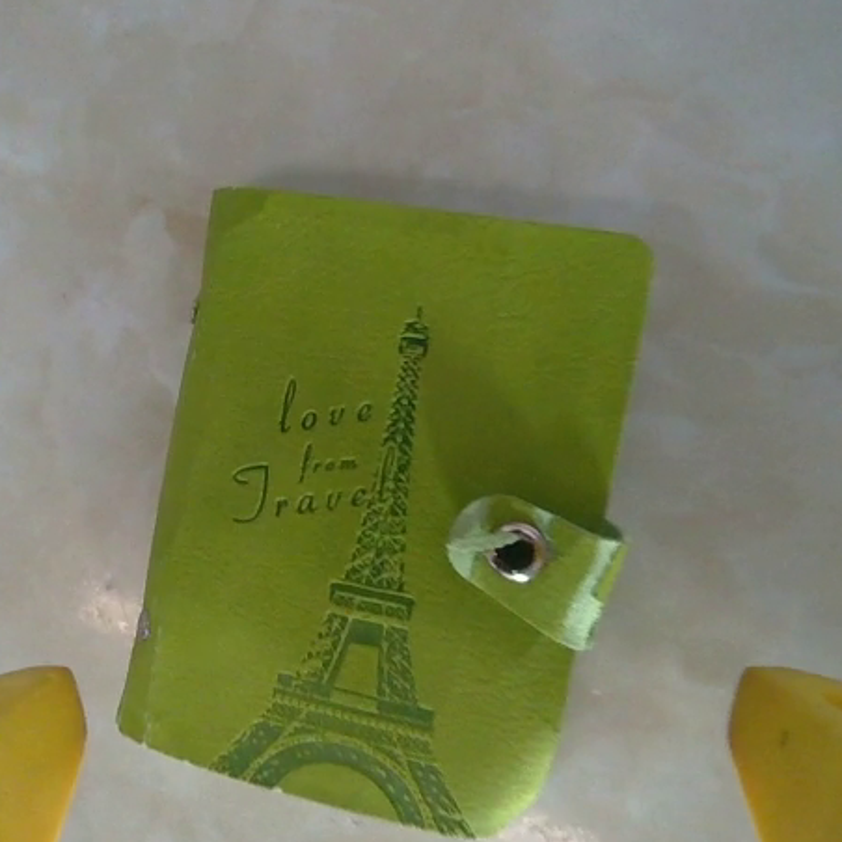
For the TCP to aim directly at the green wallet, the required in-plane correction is 0.3 centimeters left and 0.1 centimeters up.
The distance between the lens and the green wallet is 12.1 centimeters.
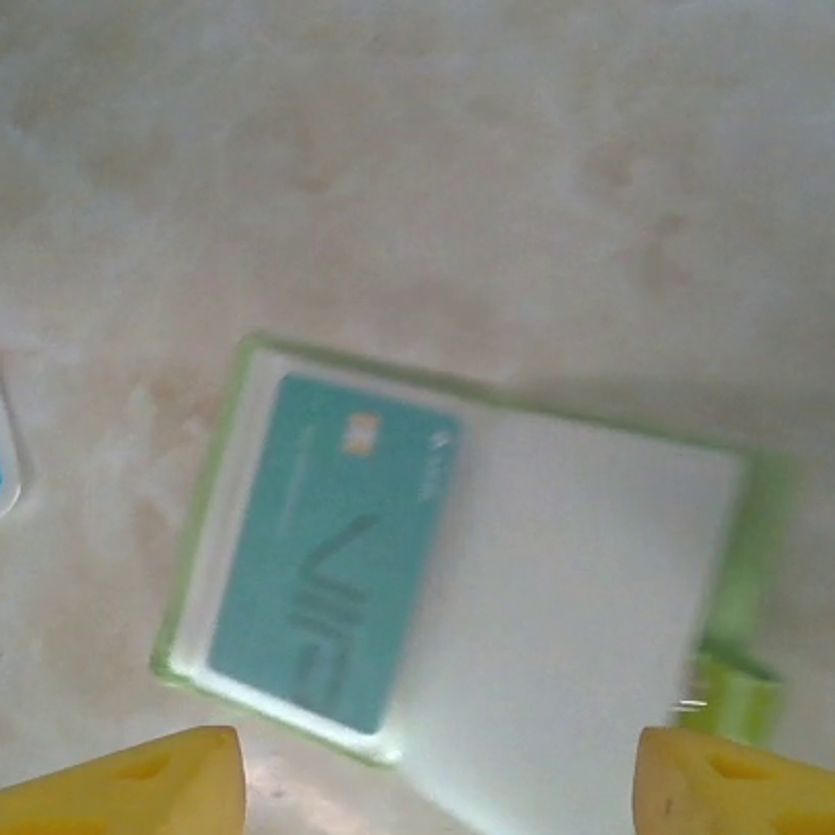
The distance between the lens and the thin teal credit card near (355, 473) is 21.5 centimeters.
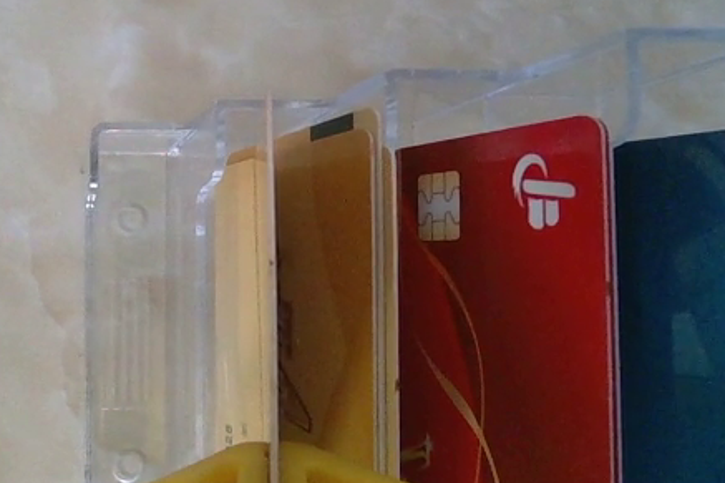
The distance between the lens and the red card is 9.4 centimeters.
